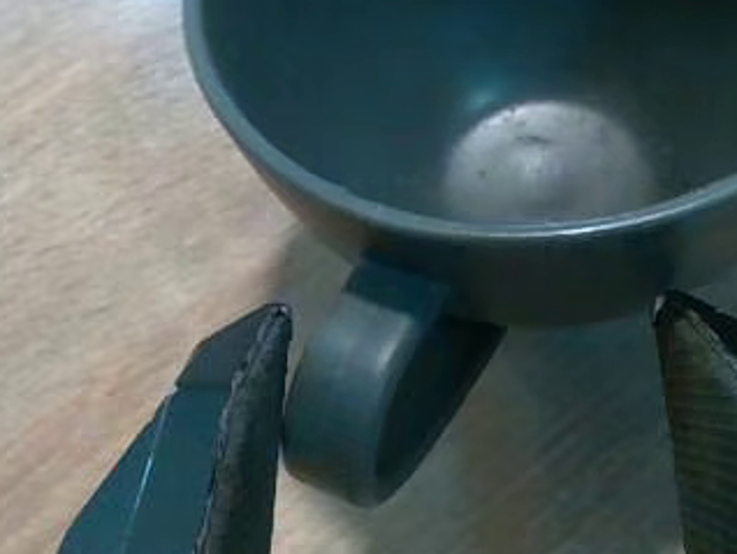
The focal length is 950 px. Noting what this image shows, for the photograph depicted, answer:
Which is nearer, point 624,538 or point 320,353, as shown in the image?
point 320,353

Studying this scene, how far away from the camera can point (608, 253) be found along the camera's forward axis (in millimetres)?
95

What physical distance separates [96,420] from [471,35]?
0.325 ft

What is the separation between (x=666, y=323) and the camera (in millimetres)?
106

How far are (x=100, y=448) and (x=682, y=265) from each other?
0.118 m

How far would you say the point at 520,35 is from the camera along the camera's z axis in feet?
0.529

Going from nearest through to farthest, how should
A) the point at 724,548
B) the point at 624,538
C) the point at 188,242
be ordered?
1. the point at 724,548
2. the point at 624,538
3. the point at 188,242

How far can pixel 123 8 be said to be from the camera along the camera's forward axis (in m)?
0.230

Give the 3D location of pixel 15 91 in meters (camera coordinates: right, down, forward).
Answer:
(-0.084, -0.044, 0.223)

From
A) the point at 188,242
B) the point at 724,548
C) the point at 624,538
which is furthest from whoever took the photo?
the point at 188,242

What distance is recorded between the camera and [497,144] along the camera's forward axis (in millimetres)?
161

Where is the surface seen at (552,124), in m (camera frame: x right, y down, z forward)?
(0.032, -0.026, 0.161)

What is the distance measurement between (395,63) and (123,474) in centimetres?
9.8

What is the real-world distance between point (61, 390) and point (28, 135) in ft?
0.212

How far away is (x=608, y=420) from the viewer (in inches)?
6.23

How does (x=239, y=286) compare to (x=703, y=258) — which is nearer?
(x=703, y=258)

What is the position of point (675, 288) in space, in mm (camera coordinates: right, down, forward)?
(35, 1, 108)

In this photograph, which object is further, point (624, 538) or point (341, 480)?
point (624, 538)

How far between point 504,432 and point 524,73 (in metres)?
0.062

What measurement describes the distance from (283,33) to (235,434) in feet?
0.244

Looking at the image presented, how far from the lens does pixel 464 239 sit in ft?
0.311

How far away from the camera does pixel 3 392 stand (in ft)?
0.615

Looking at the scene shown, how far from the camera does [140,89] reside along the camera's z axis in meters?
0.215
